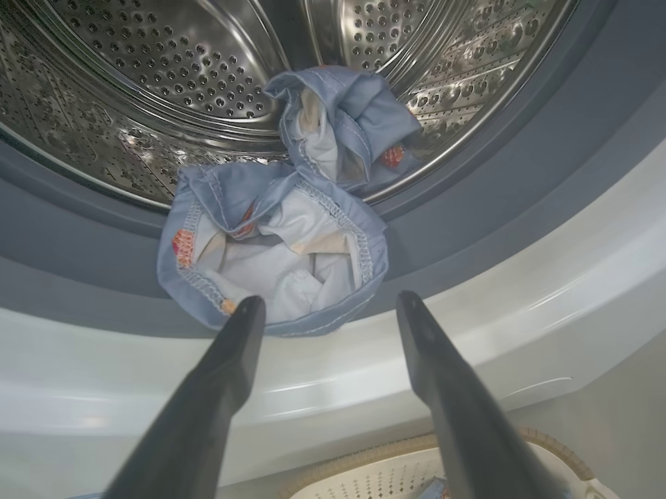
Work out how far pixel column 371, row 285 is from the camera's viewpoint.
approximately 16 centimetres

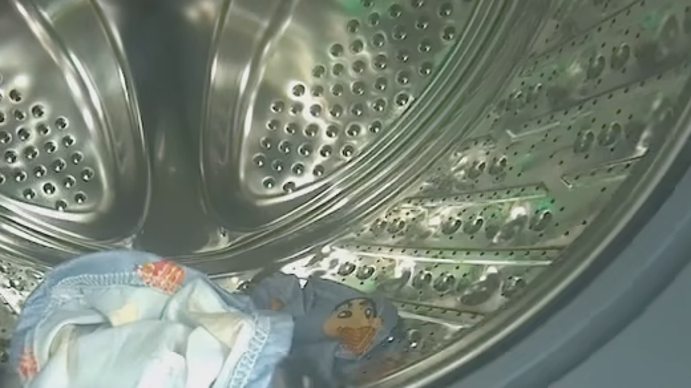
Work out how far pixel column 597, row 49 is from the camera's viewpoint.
approximately 45 centimetres

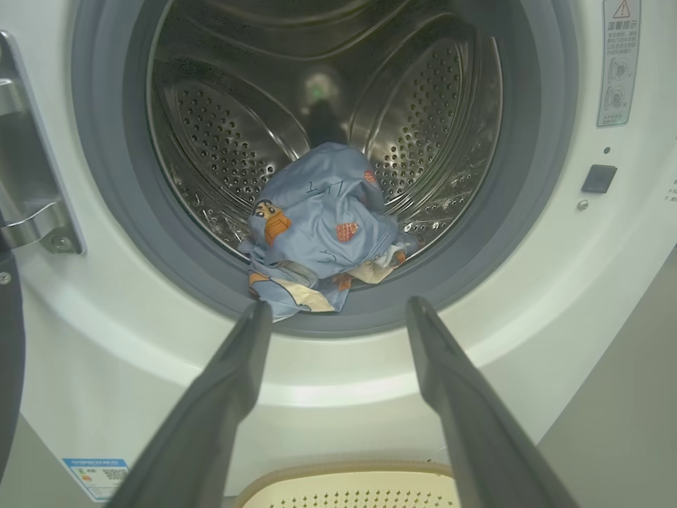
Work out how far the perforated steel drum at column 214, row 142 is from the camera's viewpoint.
approximately 58 centimetres

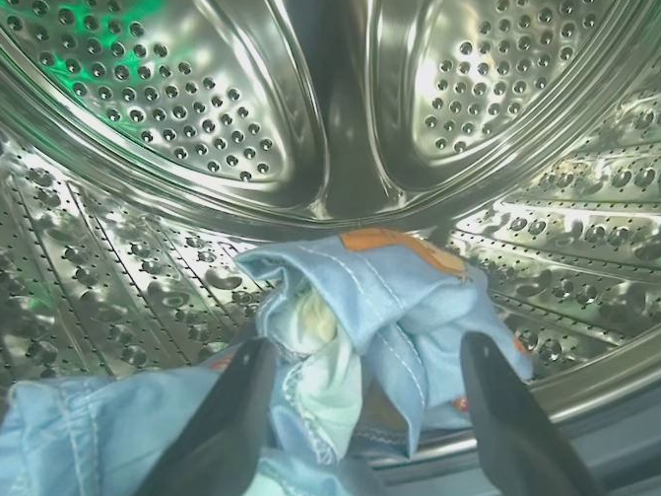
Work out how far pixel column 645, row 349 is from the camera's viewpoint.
approximately 15 centimetres

